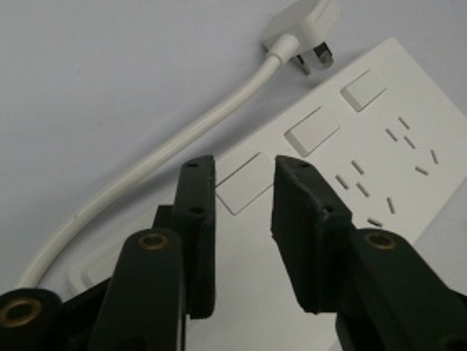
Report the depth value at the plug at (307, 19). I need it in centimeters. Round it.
18 cm
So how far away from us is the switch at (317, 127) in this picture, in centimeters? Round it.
17 cm
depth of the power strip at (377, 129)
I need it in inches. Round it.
7 in
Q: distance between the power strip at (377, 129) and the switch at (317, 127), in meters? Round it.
0.04 m
